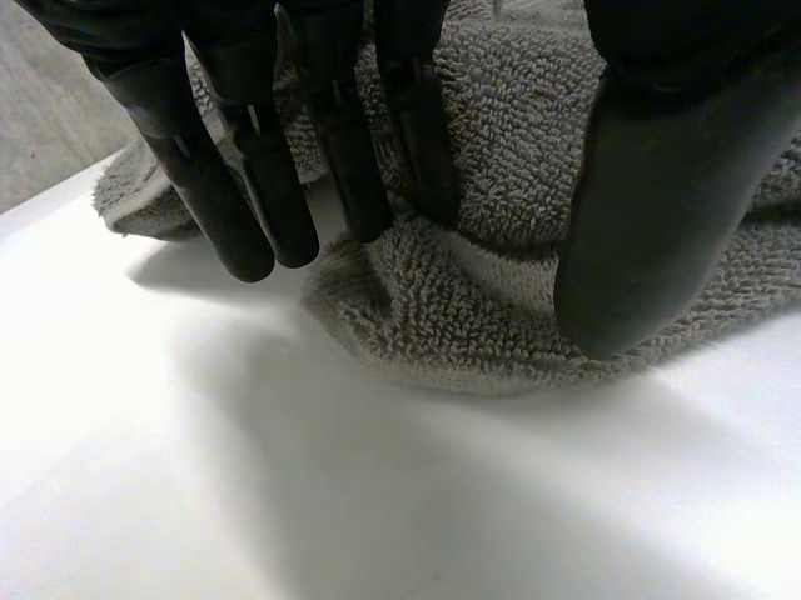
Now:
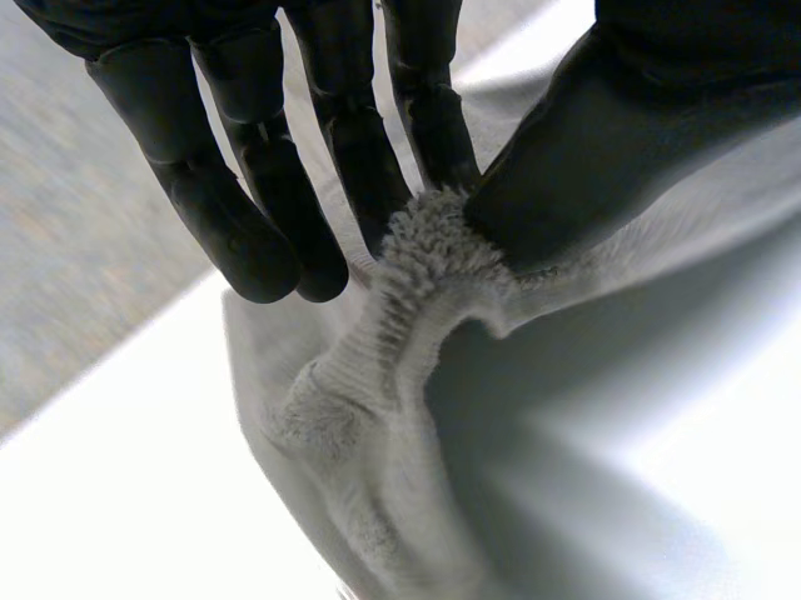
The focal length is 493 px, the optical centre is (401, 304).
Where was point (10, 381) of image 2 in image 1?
out of view
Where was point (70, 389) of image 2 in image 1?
out of view
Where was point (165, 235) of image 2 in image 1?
out of view
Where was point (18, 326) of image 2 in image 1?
out of view
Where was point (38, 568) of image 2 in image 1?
out of view
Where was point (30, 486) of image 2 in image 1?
out of view
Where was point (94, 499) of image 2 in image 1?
out of view
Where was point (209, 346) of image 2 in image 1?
out of view
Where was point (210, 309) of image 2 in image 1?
out of view
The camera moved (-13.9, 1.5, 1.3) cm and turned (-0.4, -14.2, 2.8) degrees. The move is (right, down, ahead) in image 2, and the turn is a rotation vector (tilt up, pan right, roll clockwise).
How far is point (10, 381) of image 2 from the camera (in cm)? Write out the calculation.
Match in image 1: out of view, so can't triangulate
Estimated depth: about 53.0 cm
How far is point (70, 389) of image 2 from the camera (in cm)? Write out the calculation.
Match in image 1: out of view, so can't triangulate
Estimated depth: about 54.9 cm
